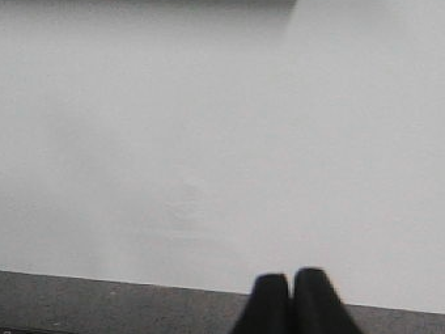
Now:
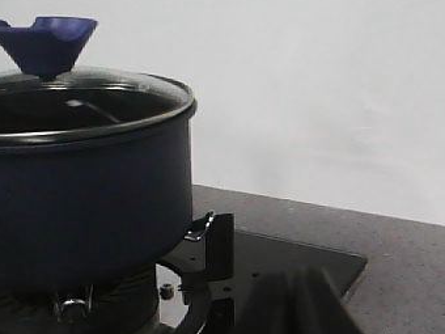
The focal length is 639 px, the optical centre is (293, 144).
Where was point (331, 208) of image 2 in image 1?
[156, 287]
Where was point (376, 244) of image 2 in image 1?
[201, 328]
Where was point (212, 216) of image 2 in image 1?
out of view
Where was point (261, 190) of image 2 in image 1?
[78, 272]
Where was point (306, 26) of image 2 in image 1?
[118, 101]
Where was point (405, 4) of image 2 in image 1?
[218, 80]
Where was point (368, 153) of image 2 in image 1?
[191, 228]
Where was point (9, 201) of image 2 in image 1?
out of view
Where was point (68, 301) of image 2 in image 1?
out of view
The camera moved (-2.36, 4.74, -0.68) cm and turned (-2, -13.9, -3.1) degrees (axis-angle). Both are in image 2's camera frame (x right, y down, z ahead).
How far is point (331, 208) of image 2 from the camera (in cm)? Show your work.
Same point in image 1: (156, 287)
Lens distortion: small
Corrected for the turn = (156, 287) rotated by (2, 13.9, 3.1) degrees = (307, 257)
Disparity in y = 257 - 208 = 49 px
Pixels from centre = 257 - 144 = 113 px
Depth = (focal length × move down - pixels from centre × move ahead) / disparity = (639 × 4.74 - 113 × (-0.68)) / 49 = (3028.86 - (-76.84)) / 49 = 3105.7 / 49 = 63.4 cm
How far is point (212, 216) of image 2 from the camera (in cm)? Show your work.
Same point in image 1: out of view, so can't triangulate
Estimated depth ≈ 43.9 cm
